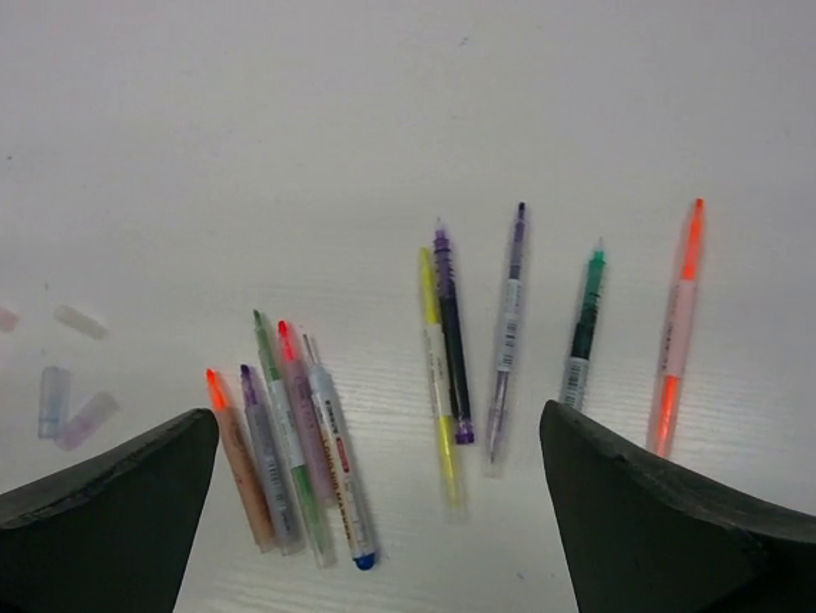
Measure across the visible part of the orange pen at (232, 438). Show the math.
Real size ≈ 10.4 cm
Opposite edges: (210, 370), (270, 549)
Apparent size = sqrt((270 - 210)^2 + (549 - 370)^2) = 189 px
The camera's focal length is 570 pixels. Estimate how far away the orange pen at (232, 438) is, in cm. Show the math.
Depth = focal length * real size / apparent size = 570 * 10.4 / 189 = 31.4 cm
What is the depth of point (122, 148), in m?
0.372
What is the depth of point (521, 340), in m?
0.289
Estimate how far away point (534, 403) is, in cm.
28.1
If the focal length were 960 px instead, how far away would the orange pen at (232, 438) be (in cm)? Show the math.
Depth = focal length * real size / apparent size = 960 * 10.4 / 189 = 52.8 cm
